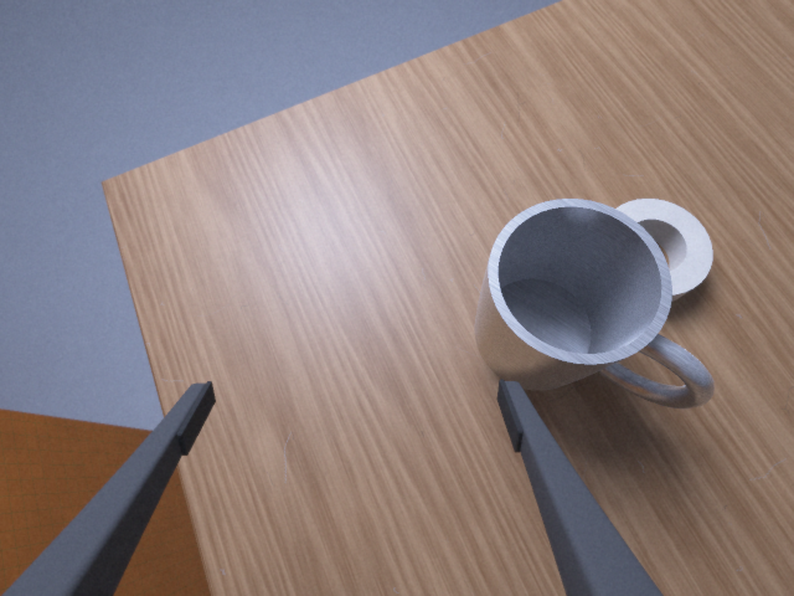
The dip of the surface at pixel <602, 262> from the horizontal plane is 88°.
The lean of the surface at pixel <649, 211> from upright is 90°.
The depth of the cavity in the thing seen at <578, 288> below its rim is 7.3 cm.
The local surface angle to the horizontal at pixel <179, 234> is 0°.
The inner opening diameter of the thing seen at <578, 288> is 6.3 cm.
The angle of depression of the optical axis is 70°.
